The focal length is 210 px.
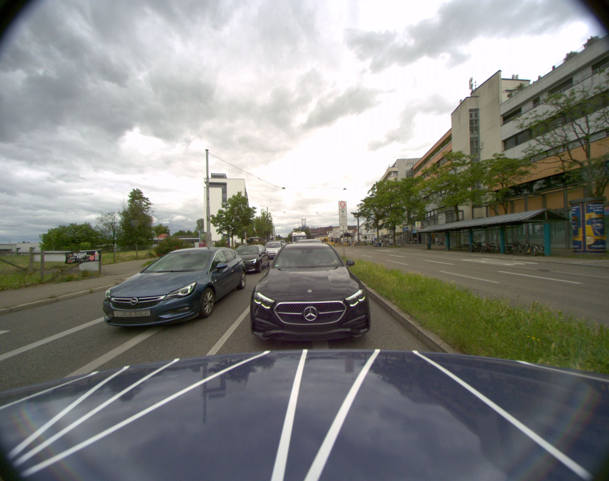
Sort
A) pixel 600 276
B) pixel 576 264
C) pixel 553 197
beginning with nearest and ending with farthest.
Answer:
pixel 600 276, pixel 576 264, pixel 553 197

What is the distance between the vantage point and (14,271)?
459 inches

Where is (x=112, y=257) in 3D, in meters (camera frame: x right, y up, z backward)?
(-17.27, -1.34, -19.13)

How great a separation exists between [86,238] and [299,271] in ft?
170

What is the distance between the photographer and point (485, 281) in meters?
8.58

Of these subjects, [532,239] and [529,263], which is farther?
[532,239]

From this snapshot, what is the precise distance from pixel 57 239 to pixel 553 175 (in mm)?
70253

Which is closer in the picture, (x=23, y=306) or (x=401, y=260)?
(x=23, y=306)

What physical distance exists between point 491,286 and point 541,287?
1641mm

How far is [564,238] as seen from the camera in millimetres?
20837

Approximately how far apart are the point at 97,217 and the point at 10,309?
51.8 meters

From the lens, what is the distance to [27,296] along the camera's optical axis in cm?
694

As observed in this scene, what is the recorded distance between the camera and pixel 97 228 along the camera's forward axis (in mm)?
43431

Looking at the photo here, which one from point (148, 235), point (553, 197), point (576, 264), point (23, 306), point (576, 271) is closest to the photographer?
point (23, 306)

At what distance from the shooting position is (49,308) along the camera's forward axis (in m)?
6.03

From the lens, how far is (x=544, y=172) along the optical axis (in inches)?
963

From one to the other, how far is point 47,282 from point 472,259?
26.4 m

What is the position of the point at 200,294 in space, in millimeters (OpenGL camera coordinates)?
(-2083, -1015, -4230)

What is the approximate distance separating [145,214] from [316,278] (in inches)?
2585

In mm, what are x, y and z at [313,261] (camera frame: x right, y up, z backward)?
(230, -570, -6359)

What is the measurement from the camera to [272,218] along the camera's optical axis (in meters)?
56.0

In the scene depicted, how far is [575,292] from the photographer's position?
7039mm

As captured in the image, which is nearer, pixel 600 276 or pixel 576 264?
pixel 600 276
